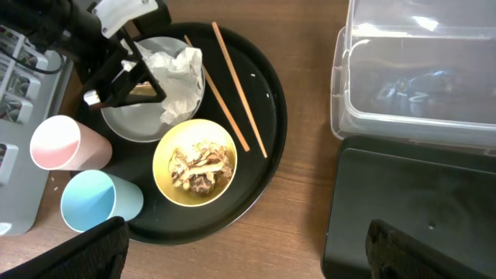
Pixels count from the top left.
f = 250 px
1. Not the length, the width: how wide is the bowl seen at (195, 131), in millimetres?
118
